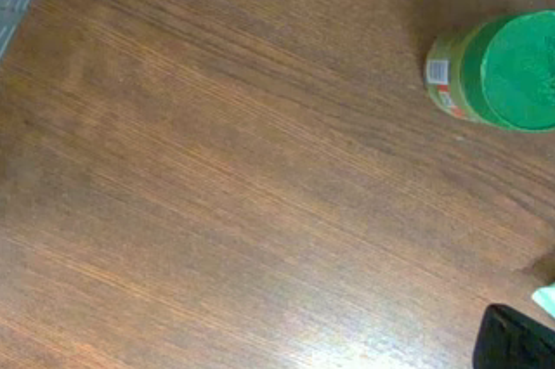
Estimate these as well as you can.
**Tell me which way, left or right, the TCP should go for the green-lidded jar. Reply in plain English.**
Confirmed: right.

**How far across, left or right, is the barcode at (437, 64) from the jaws? [inches] Reply in plain English.**
For the barcode at (437, 64): 5.9 inches to the right.

**Along the approach vector, what's the offset from the TCP to the barcode at (437, 64)? [inches] Reply in plain English.**
The barcode at (437, 64): 10.8 inches.

**Going 6 inches along the direction the fingers point: short of the green-lidded jar still?**
Yes

